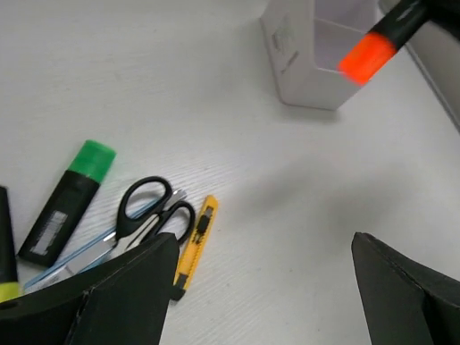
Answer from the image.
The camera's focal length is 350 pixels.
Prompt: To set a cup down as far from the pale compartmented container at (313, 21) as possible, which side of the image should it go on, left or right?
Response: left

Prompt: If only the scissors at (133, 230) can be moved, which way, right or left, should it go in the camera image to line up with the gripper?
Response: right

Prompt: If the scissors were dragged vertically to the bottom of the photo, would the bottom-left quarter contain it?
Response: yes

